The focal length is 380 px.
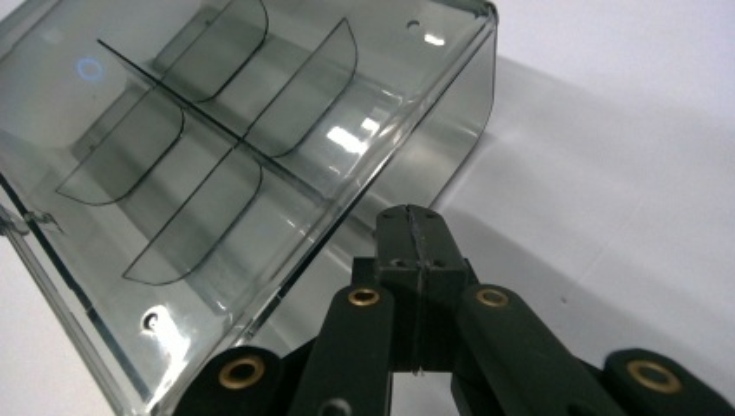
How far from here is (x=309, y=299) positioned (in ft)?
0.42

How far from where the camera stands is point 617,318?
0.333ft

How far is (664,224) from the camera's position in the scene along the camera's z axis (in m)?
0.11

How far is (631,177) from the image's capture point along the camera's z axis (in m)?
0.11

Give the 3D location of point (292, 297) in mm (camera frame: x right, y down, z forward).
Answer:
(-26, 31, 132)

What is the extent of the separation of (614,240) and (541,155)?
0.113ft

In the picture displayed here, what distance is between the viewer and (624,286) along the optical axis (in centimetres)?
10.4

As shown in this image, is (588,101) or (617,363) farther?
(588,101)

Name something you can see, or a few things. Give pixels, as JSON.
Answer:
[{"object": "clear grey box", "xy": [252, 146]}]

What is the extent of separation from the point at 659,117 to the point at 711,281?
52 millimetres

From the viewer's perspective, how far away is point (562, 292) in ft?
0.35

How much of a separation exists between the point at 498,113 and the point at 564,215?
44 millimetres

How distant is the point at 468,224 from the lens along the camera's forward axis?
0.405 ft

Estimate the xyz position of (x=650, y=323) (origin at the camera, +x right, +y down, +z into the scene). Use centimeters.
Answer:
(7.6, 3.0, 9.9)

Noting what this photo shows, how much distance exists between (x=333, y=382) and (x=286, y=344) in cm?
6.7

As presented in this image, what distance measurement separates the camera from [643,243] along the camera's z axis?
10.6 centimetres

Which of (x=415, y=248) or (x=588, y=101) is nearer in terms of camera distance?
(x=415, y=248)

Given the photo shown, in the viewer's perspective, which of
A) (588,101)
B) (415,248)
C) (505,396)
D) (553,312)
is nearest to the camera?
(505,396)
